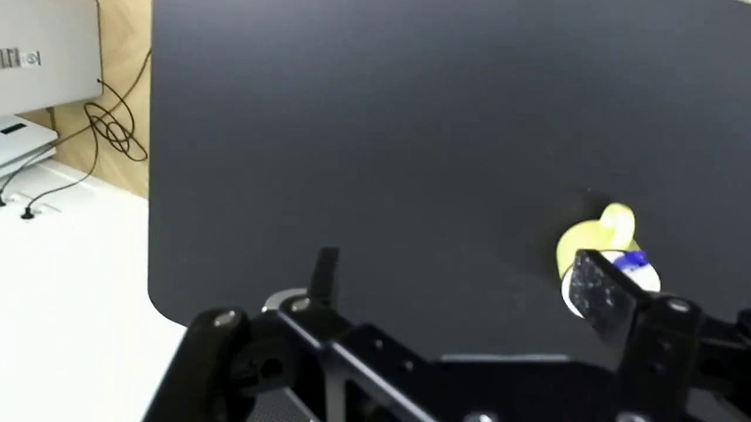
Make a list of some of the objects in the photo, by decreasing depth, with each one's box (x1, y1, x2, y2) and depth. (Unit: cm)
black cable: [0, 49, 152, 218], 169.9 cm
white electronic device: [0, 0, 102, 177], 139.5 cm
yellow mug: [556, 203, 640, 278], 46.2 cm

